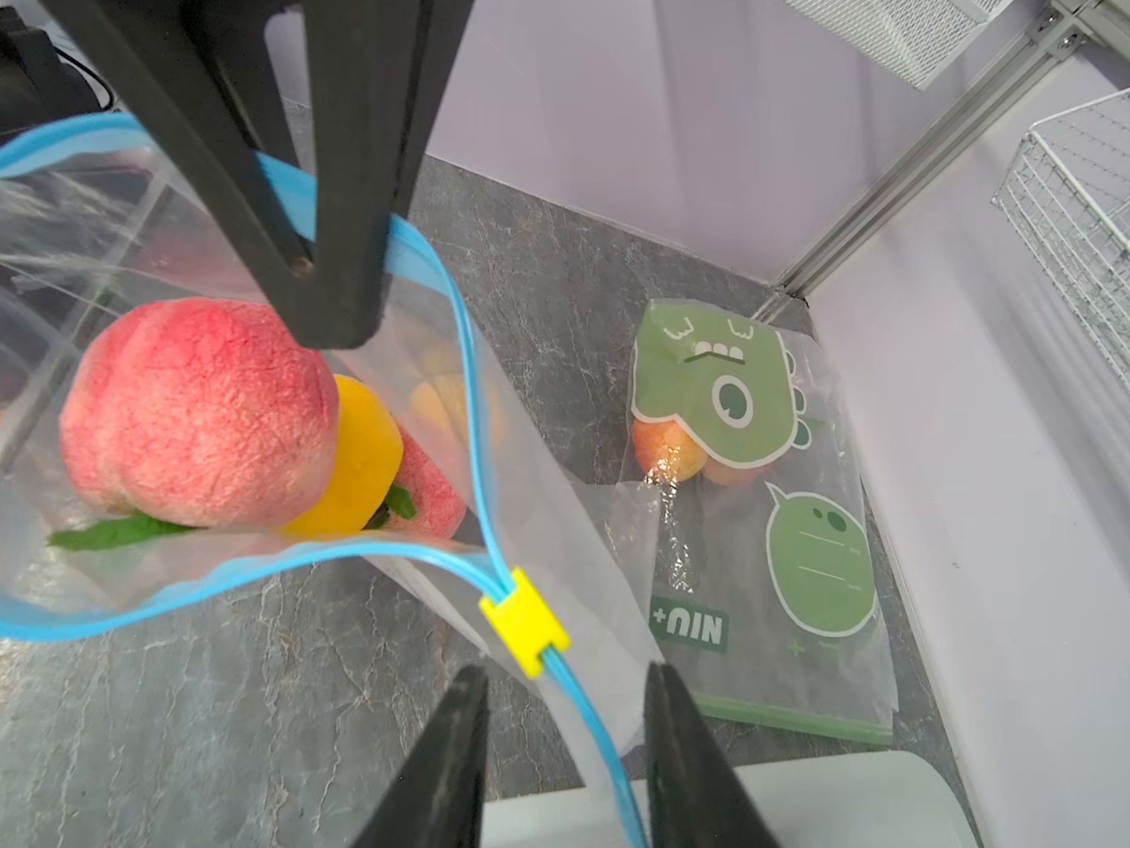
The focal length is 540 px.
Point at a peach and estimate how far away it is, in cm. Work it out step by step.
Pixel: (671, 458)
Opposite edges: (634, 451), (704, 451)
Apparent size = 704 - 634 = 70 px
Real size ≈ 5.6 cm
Distance from the camera = focal length * real size / apparent size = 540 * 5.6 / 70 = 43.2 cm
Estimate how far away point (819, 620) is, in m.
0.417
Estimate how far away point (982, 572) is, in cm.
51.0
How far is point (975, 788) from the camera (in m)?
0.468
